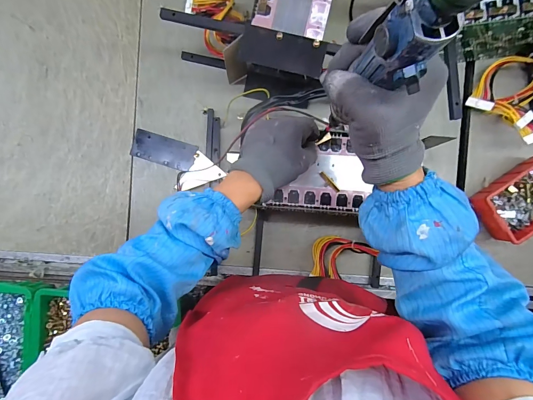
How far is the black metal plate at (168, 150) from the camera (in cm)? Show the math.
Edges: (132, 141), (194, 160)
Actual size ≈ 12.0 cm
Size in pixels = √((194 − 132)² + (160 − 141)²) = 65 px
Focal length ≈ 310 px
Distance = focal length × actual size ÷ size in pixels = 310 × 12.0 ÷ 65 = 57.2 cm
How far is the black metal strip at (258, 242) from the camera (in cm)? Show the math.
Edges: (261, 209), (254, 275)
Actual size ≈ 12.3 cm
Size in pixels = √((261 − 254)² + (275 − 209)²) = 66 px
Distance = focal length × actual size ÷ size in pixels = 310 × 12.3 ÷ 66 = 57.8 cm
